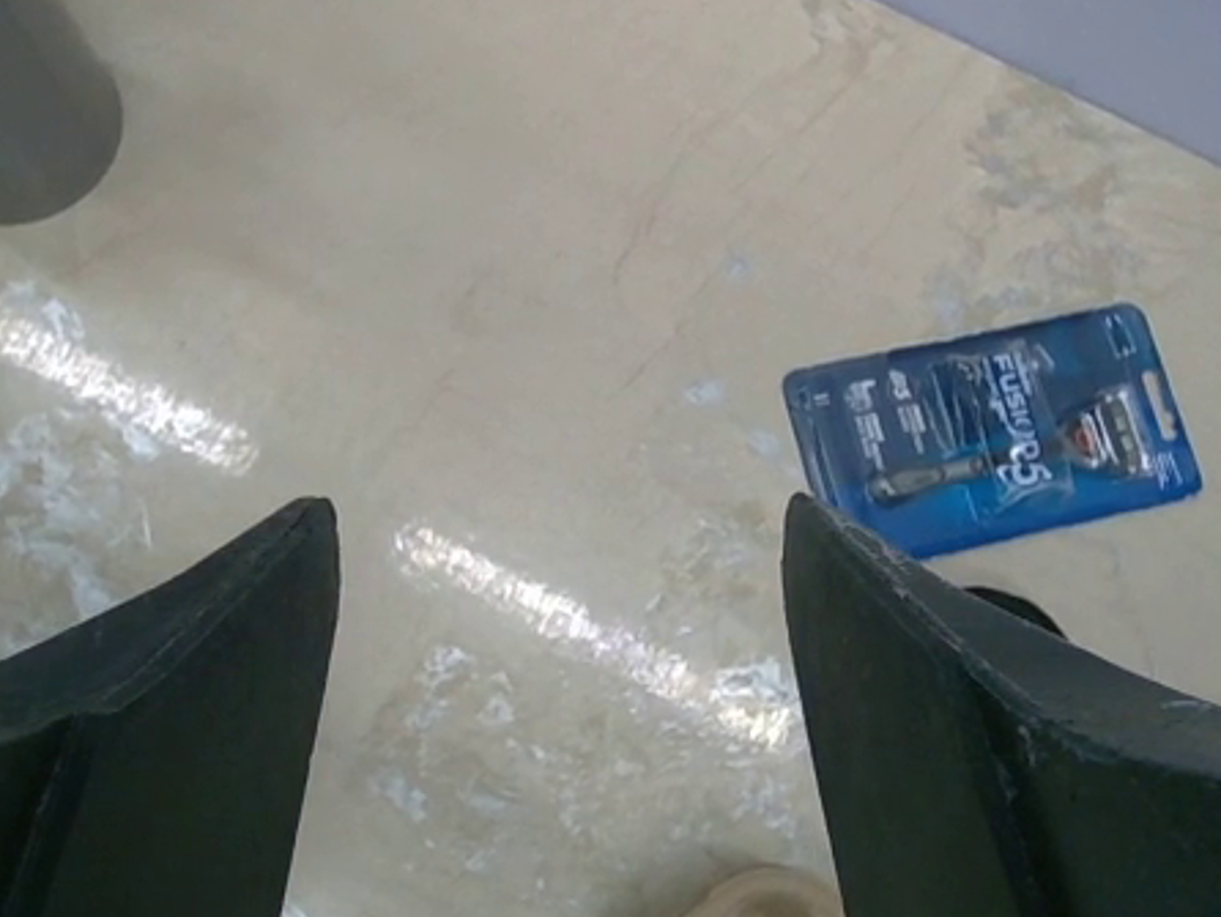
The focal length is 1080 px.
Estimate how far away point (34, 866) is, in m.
0.065
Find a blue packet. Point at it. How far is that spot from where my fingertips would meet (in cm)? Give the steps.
Where the fingertips would meet: at (559, 521), depth ≈ 14.9 cm
Blue packet: at (995, 436), depth ≈ 52.8 cm
Ahead = object depth - fingertip depth = 52.8 - 14.9 = 37.9 cm
Right of the fingertips ≈ 21.1 cm
Down from the fingertips ≈ 0.4 cm
Straight-line distance = √(ahead² + right² + down²) = √(37.9² + 21.1² + 0.4²) = 43.4 cm
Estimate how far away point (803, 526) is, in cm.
13.9
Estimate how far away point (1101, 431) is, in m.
0.534
